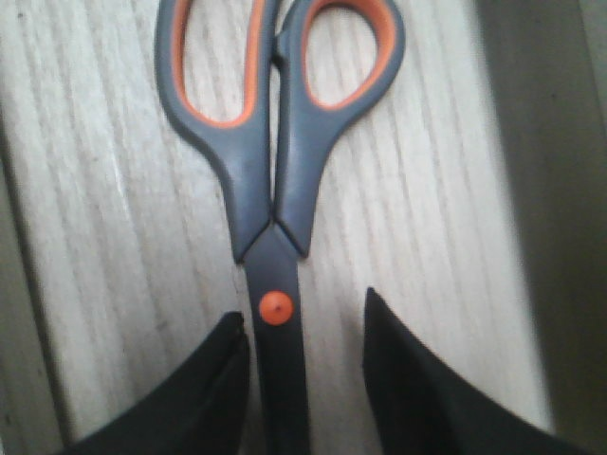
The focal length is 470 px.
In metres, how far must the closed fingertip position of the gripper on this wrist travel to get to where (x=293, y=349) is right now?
0.025

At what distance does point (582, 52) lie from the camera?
185 millimetres

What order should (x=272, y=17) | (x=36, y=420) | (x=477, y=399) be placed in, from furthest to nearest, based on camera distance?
(x=272, y=17) > (x=36, y=420) > (x=477, y=399)

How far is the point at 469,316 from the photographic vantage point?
0.167 meters

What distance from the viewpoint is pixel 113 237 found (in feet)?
0.433

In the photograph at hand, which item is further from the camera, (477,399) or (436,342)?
(436,342)

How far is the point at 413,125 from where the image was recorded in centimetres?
16.4

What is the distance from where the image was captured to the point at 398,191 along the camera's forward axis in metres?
0.161

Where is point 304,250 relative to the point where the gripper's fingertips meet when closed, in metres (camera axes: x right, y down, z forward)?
(-0.002, -0.022, 0.025)

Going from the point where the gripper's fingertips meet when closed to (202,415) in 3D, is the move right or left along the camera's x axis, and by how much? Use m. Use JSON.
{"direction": "left", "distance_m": 0.019}

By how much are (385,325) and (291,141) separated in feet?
0.216

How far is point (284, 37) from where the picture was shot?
14.4cm

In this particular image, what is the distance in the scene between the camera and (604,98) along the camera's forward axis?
0.185m

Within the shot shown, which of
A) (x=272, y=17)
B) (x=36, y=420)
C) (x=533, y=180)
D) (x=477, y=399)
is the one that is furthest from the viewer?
(x=533, y=180)

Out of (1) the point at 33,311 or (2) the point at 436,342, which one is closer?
(1) the point at 33,311

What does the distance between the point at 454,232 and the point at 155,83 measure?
0.111m

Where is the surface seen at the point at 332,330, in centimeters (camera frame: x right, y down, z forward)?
(1.0, 3.7, 15.1)

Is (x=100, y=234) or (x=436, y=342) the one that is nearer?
(x=100, y=234)

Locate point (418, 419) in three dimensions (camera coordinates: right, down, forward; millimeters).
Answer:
(20, 34, 78)

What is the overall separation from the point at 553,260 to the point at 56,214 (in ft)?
0.558

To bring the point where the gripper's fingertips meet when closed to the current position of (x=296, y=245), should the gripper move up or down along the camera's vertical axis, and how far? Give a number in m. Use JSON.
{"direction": "up", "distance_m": 0.023}

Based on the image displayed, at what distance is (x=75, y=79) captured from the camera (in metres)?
0.131

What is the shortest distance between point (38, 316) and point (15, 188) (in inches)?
1.35

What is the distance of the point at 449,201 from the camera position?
16.6 cm

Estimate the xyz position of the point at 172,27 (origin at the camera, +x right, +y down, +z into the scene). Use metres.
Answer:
(-0.037, -0.054, 0.135)

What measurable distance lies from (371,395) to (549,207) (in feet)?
0.338
